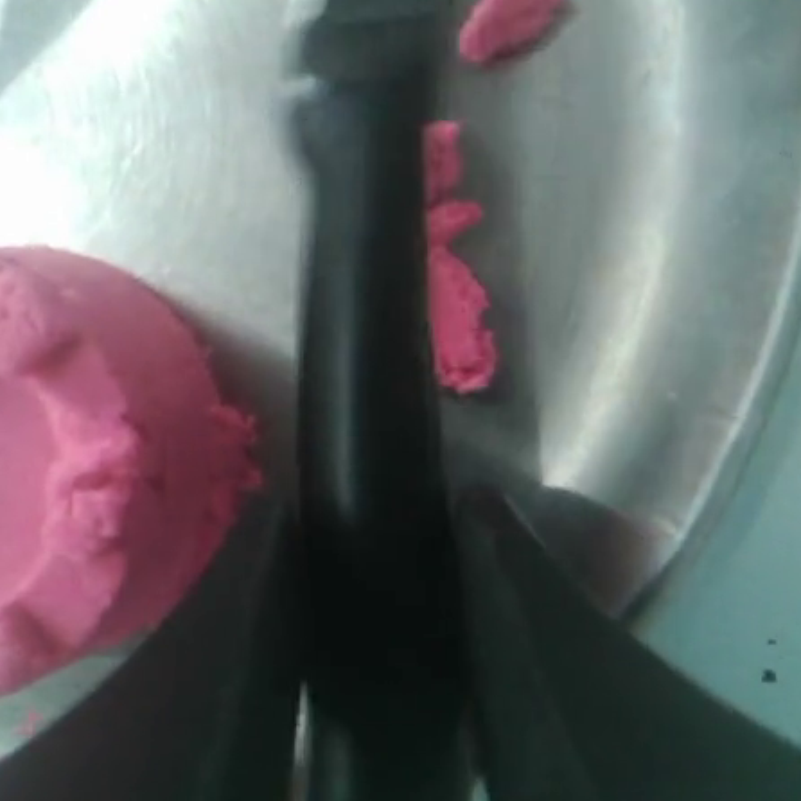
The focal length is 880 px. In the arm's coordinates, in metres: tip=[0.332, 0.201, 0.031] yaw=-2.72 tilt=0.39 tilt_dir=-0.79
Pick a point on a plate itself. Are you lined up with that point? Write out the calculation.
Plate itself: at (611, 246)
Where the gripper would land: (352, 596)
Gap right in the picture ≈ 0.036 m
Gap up in the picture ≈ 0.050 m
Picture right, in the arm's axes = (cos(yaw), sin(yaw)) = (cos(-2.72), sin(-2.72)) = (-0.912, -0.409)
Picture up, in the arm's axes = (-sin(yaw), cos(yaw)) = (0.409, -0.912)
Move = gap right × picture right + gap up × picture up = 0.036 × (-0.912, -0.409) + 0.050 × (0.409, -0.912) = (-0.012, -0.060) m
Target = tip + move = (0.332, 0.201) + (-0.012, -0.060) = (0.320, 0.141) m
Distance to move = √((-0.012)² + (-0.060)²) = 0.061 m
Lined up (within 0.02 m)? 0.061 ≥ 0.02, so no
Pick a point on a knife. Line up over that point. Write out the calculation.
Knife: at (369, 336)
Where the gripper would land: (352, 596)
Gap right in the picture ≈ 0.002 m
Gap up in the picture ≈ 0.035 m
Picture right, in the arm's axes = (cos(yaw), sin(yaw)) = (cos(-2.72), sin(-2.72)) = (-0.912, -0.409)
Picture up, in the arm's axes = (-sin(yaw), cos(yaw)) = (0.409, -0.912)
Move = gap right × picture right + gap up × picture up = 0.002 × (-0.912, -0.409) + 0.035 × (0.409, -0.912) = (0.012, -0.033) m
Target = tip + move = (0.332, 0.201) + (0.012, -0.033) = (0.344, 0.168) m
Distance to move = √(0.012² + (-0.033)²) = 0.035 m
Lined up to begin with (within 0.02 m)? 0.035 ≥ 0.02, so no
